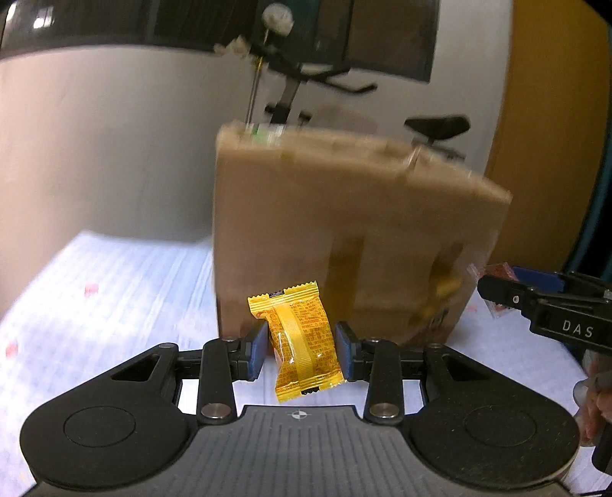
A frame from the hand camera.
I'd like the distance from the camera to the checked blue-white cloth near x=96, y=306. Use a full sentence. The distance from the camera to the checked blue-white cloth near x=96, y=306 is 325 millimetres.
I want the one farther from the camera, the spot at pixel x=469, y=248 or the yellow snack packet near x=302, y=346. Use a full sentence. Measured from the camera, the farther of the spot at pixel x=469, y=248 and the yellow snack packet near x=302, y=346 is the spot at pixel x=469, y=248.
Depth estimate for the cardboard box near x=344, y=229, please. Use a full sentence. Measured from the camera, the cardboard box near x=344, y=229 is 215 millimetres away.
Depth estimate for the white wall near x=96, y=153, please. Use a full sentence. Along the camera's viewing axis, the white wall near x=96, y=153 is 776 millimetres out.
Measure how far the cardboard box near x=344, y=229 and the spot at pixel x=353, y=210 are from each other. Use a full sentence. The distance from the cardboard box near x=344, y=229 to the spot at pixel x=353, y=210 is 17 millimetres.
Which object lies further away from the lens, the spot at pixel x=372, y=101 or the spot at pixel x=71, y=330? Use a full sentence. When the spot at pixel x=372, y=101 and the spot at pixel x=71, y=330 are compared by camera distance, the farther is the spot at pixel x=372, y=101.
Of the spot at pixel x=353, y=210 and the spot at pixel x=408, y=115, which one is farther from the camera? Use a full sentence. As for the spot at pixel x=408, y=115 and the spot at pixel x=353, y=210, the farther away is the spot at pixel x=408, y=115.
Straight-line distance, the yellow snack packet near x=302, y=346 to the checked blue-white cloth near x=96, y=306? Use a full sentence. The direct distance between the yellow snack packet near x=302, y=346 and the checked blue-white cloth near x=96, y=306 works out to 348 millimetres.
